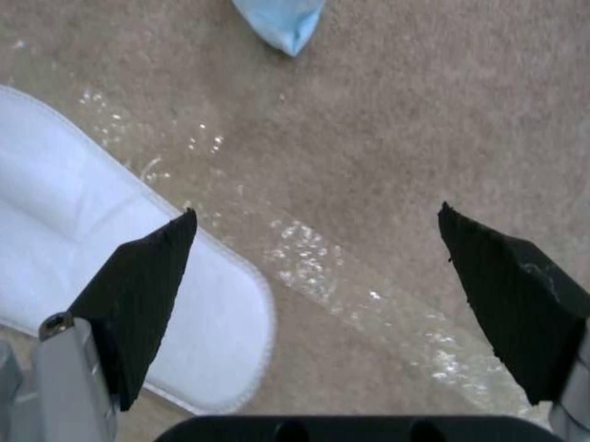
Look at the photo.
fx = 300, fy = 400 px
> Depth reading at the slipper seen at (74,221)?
About 20.4 cm.
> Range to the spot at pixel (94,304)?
About 7.3 cm.
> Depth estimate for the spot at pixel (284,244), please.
About 24.2 cm.
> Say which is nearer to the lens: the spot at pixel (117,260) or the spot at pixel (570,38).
The spot at pixel (117,260).
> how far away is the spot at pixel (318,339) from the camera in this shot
About 22.9 cm.
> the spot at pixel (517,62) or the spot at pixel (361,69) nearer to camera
The spot at pixel (361,69).
